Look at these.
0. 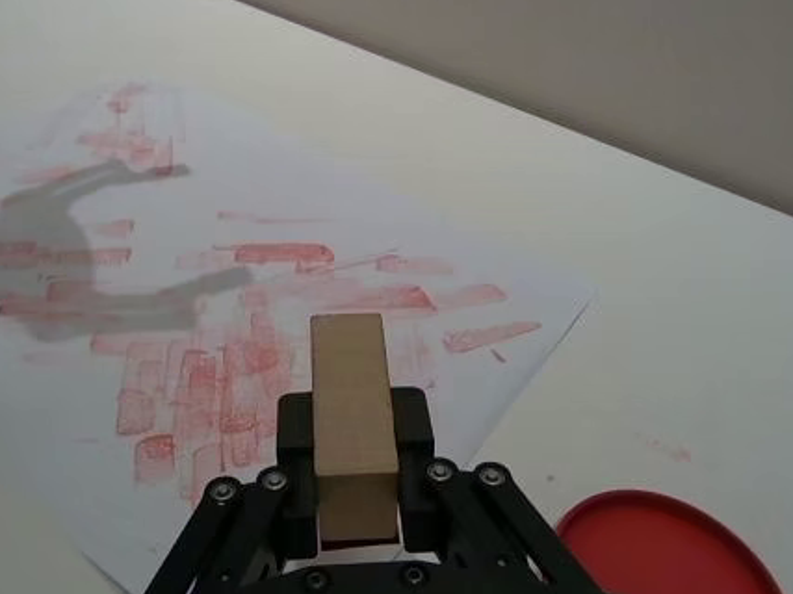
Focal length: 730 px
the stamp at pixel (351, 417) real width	1.7 cm
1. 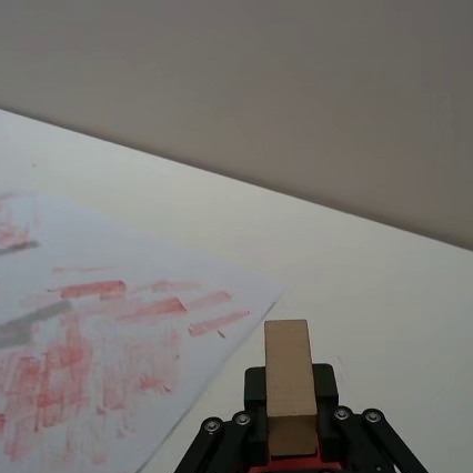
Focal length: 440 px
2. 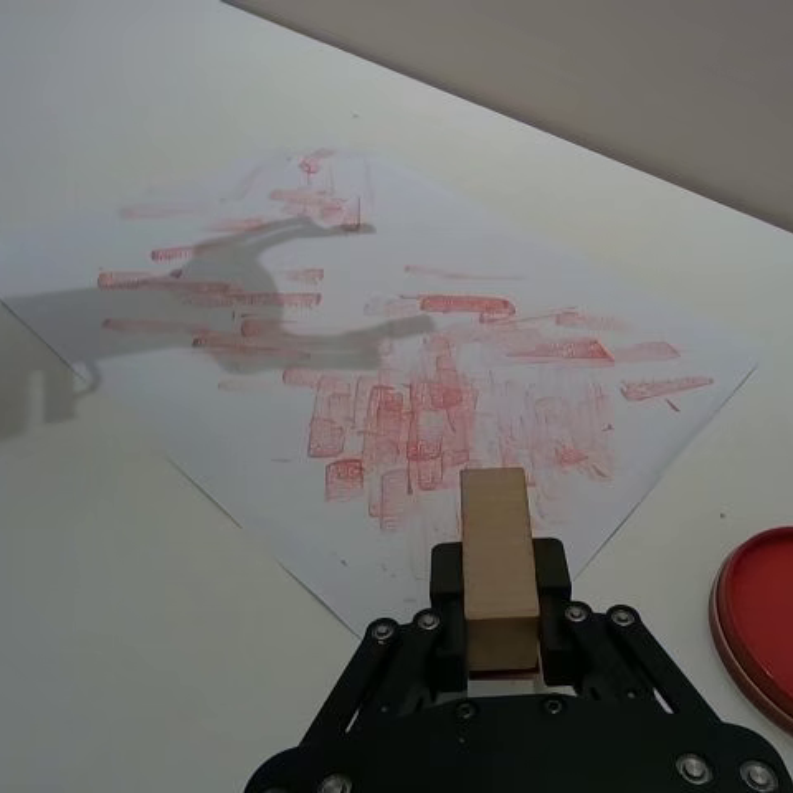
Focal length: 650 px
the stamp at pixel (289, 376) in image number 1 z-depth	15.6 cm
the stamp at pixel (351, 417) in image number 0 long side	5.0 cm
